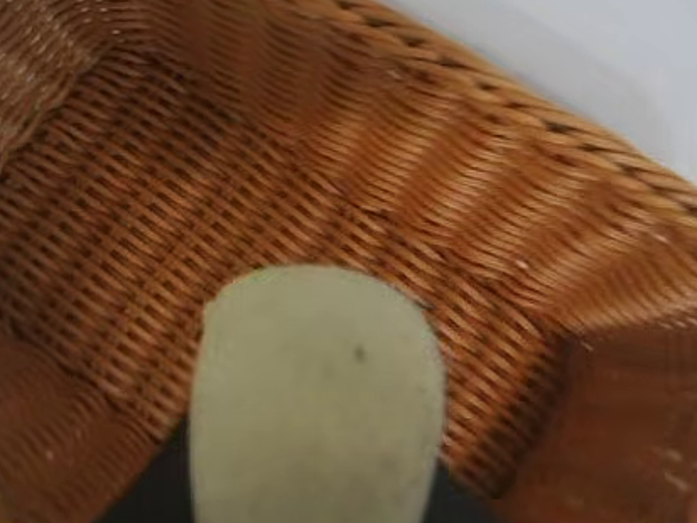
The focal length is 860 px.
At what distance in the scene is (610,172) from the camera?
23.7 centimetres

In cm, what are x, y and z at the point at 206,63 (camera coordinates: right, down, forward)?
(-4.8, -6.7, 28.9)

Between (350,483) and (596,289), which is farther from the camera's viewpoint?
(596,289)

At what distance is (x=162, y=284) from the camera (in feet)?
0.95

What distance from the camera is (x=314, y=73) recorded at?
0.858 feet

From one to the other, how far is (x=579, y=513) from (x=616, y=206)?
8.7 cm

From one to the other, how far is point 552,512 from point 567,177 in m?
0.10

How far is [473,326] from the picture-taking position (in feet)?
0.96

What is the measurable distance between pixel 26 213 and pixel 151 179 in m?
0.04

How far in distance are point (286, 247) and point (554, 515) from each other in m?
0.12

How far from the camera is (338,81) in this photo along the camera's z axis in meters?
0.26

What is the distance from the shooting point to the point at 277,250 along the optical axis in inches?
11.47

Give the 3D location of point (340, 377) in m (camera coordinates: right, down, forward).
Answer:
(-0.001, 0.011, 0.082)

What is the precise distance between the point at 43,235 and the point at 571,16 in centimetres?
20.6

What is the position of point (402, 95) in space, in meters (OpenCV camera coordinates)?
(0.015, -0.048, 0.249)

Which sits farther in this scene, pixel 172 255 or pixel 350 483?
pixel 172 255

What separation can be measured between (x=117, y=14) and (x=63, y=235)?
3.03 inches

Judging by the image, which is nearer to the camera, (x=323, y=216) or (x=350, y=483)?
(x=350, y=483)

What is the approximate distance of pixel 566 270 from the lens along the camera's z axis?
0.907ft

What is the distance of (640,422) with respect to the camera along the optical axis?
10.15 inches

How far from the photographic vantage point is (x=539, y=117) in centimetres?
23.5
